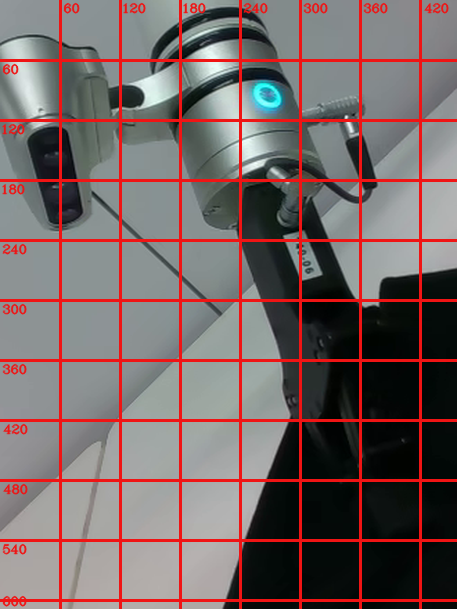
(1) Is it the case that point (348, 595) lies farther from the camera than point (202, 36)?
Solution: No.
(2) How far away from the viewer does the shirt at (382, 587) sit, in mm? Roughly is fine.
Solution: Maybe 338 millimeters.
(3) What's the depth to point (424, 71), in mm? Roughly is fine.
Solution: Looks like 815 millimeters.
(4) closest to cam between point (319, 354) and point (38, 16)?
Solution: That's point (319, 354).
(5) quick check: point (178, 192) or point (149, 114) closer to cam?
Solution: Pretty sure it's point (149, 114).
